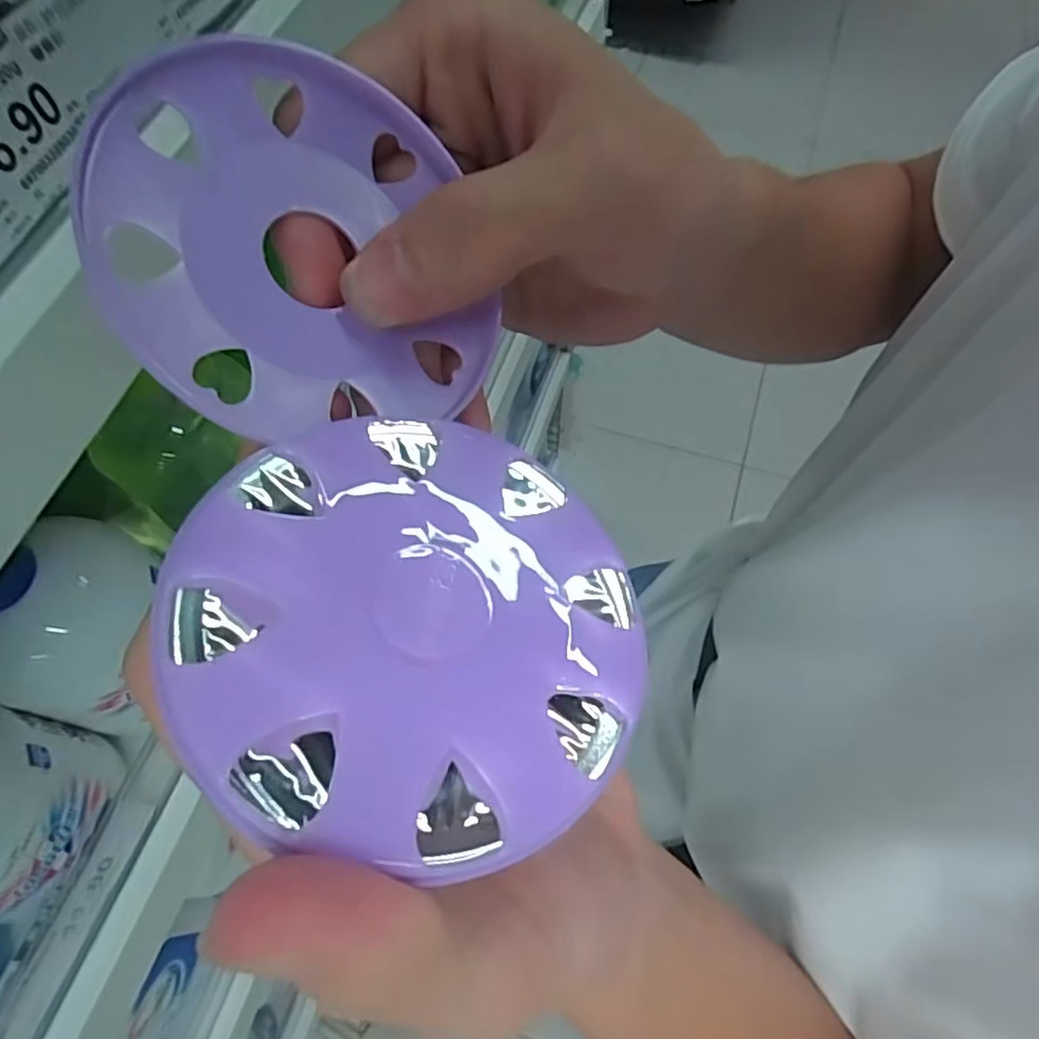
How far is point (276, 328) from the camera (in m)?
0.121
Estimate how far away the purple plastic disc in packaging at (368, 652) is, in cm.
10.4
